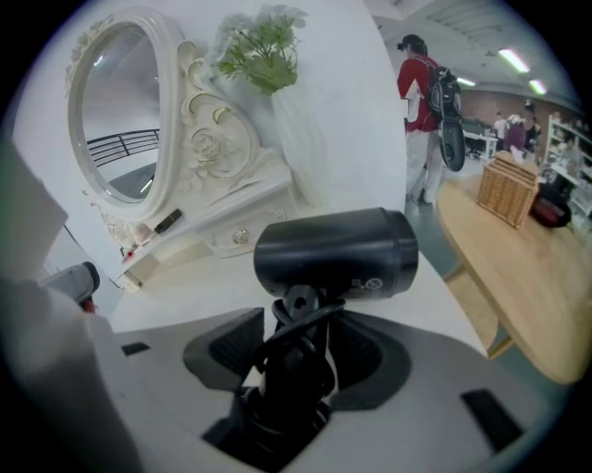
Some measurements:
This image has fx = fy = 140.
The distance from the camera to the black hair dryer at 338,251 is 88 mm.
The distance from the camera to the surface at 365,321 is 73 mm.
The distance from the camera to the surface at 226,159 is 235 mm.
